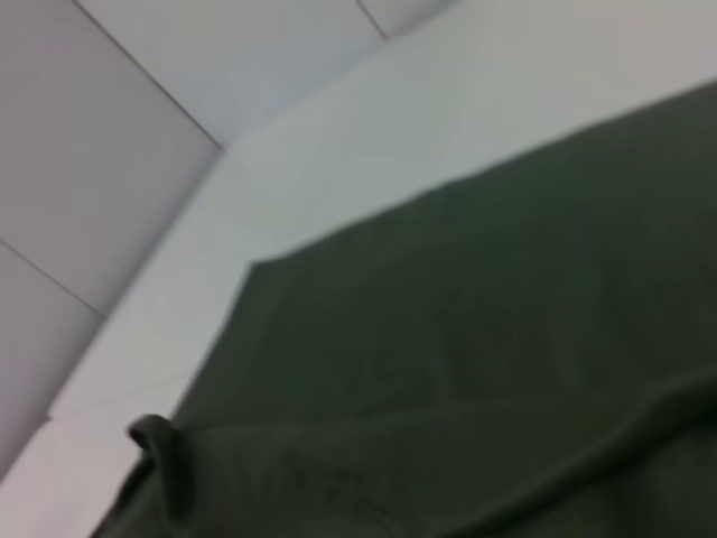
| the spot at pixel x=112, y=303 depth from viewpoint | 1056 millimetres |
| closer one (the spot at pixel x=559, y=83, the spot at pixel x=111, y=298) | The spot at pixel x=559, y=83 |
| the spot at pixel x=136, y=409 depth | 708 millimetres |
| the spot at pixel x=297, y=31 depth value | 1042 millimetres |
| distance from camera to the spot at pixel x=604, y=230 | 400 millimetres |
